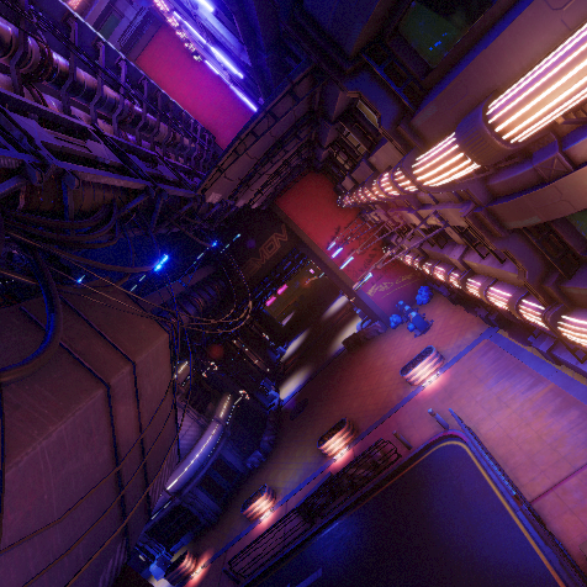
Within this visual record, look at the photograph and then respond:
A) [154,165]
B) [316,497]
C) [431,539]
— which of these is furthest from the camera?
[316,497]

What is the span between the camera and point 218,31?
46.4 feet

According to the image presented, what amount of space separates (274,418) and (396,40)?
95.8 ft

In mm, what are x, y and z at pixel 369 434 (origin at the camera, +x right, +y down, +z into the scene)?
(3902, 7414, 20551)

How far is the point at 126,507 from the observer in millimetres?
9662

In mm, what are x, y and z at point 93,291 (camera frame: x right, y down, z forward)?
(-3555, -20, 6763)

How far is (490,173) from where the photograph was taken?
8060 mm

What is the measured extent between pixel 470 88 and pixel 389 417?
1695 cm

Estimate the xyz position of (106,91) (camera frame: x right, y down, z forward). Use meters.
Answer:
(-6.18, -6.60, 12.93)

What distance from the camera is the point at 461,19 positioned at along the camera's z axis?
6.73 meters

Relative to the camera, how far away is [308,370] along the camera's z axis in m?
36.9

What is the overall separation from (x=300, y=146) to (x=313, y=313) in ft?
126

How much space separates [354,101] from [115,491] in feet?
40.3

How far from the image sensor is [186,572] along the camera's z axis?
2345 centimetres

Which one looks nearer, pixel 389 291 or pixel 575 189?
pixel 575 189

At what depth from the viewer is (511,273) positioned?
427 inches

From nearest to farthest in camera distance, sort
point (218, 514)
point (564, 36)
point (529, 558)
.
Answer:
point (564, 36) < point (529, 558) < point (218, 514)

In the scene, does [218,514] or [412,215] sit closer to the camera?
[412,215]

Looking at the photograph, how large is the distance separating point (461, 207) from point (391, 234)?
645 inches

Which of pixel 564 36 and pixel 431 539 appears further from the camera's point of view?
pixel 431 539

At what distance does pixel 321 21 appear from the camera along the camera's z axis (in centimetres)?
780

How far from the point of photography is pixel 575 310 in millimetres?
8899

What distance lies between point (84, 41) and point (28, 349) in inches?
373
